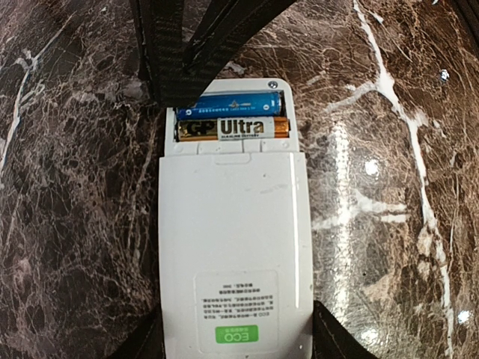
Looking at the image, is the blue battery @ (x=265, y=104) situated on the gripper's left or right? Tell me briefly. Answer: The answer is right.
What is the forward (approach-axis) distance from the jaw tips to the blue battery? (Unit: cm) Tell me briefly. Answer: The blue battery: 4.0 cm.
how much do we shift the wrist sideways to center the fingers on the green sticker
(Unit: cm) Tell me briefly. Answer: Roughly 0.2 cm right.
in gripper frame, up/down to the blue battery? (Unit: cm) Tell me briefly. Answer: Around 7.5 cm up, I think.
